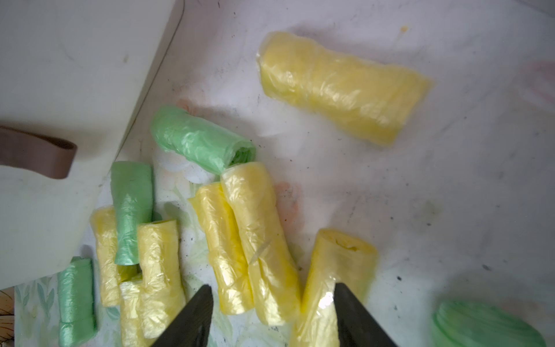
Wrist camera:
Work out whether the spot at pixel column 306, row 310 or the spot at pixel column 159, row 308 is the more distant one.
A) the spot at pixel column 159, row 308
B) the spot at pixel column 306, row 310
A
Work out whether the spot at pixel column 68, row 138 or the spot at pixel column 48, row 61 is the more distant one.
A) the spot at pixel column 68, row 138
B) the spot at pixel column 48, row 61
A
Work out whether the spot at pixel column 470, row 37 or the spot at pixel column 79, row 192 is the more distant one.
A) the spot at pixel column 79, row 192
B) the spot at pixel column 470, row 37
A
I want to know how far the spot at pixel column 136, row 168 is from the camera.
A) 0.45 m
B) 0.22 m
B
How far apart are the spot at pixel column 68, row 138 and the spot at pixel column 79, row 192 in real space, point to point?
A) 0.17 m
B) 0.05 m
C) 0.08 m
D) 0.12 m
B
